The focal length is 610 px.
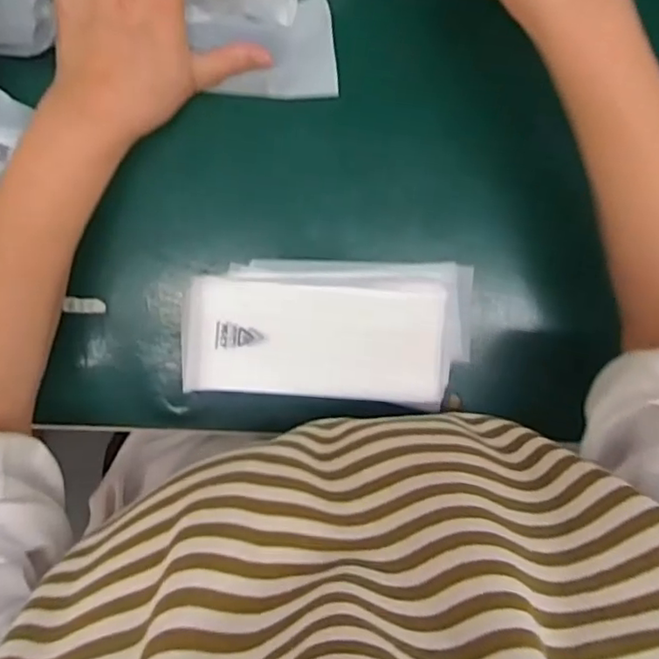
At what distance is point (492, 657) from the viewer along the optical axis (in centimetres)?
22.1

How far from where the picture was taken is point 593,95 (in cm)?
32.5

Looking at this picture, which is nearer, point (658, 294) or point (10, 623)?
point (10, 623)

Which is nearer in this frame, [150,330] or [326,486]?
[326,486]

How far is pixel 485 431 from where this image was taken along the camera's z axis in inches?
13.66

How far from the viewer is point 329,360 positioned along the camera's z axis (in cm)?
41.7

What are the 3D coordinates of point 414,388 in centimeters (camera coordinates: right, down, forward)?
(5.8, 4.1, 41.5)

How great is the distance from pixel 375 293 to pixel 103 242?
19.3 centimetres

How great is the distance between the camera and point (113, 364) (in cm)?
42.5

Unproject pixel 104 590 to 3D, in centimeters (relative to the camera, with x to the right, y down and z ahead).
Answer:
(-9.4, 10.9, 25.3)

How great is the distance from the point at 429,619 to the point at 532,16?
0.299 meters

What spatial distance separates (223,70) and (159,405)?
231mm

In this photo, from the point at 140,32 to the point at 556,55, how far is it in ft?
0.778

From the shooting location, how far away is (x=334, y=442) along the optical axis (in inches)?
13.36

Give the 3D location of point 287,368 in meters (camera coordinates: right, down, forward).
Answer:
(-0.029, 0.027, 0.413)

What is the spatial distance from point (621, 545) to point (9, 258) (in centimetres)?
33.0

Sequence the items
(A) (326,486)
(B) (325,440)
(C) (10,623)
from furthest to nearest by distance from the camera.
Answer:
1. (B) (325,440)
2. (A) (326,486)
3. (C) (10,623)

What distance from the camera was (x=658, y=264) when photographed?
13.15 inches

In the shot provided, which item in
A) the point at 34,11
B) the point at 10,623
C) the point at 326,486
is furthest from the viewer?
the point at 34,11

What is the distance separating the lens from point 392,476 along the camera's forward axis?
309 millimetres

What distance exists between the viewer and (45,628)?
9.51 inches

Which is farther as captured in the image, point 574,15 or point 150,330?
point 150,330

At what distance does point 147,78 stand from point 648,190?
29.6 centimetres
